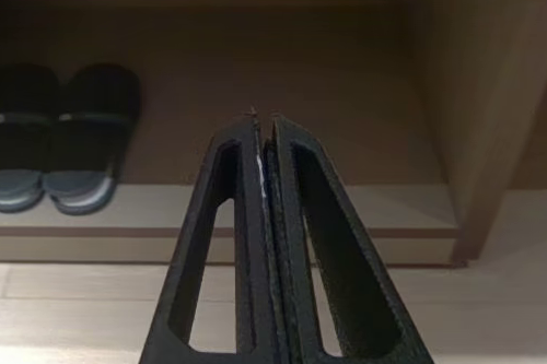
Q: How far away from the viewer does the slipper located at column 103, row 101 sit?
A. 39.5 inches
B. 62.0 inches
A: A
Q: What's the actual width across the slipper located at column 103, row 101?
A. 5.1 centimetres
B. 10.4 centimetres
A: B
